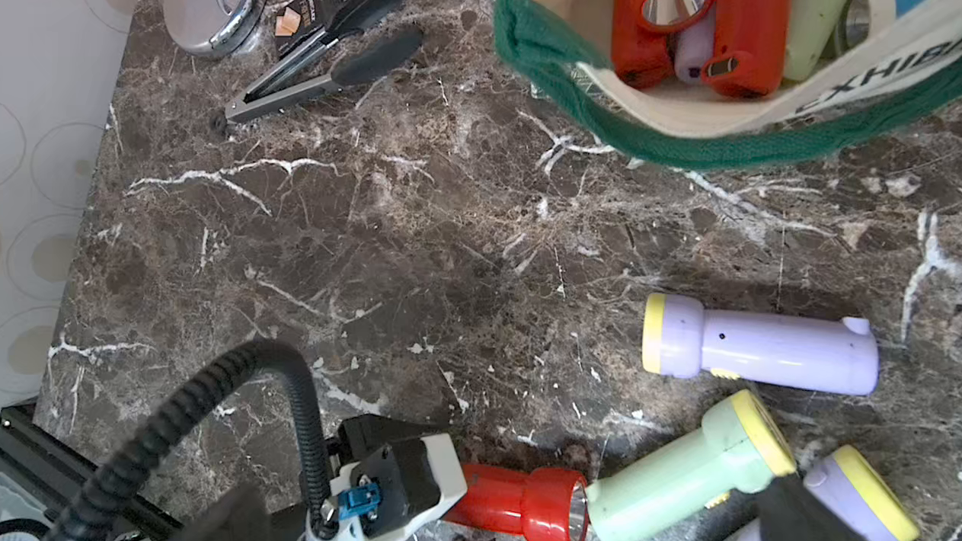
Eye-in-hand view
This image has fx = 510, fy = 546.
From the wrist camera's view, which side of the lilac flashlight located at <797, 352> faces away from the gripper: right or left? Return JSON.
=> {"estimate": "right"}
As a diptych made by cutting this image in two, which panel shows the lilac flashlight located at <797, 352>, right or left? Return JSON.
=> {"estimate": "right"}
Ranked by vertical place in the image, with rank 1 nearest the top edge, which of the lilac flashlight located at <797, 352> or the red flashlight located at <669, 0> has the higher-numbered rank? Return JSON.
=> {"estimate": "the lilac flashlight"}
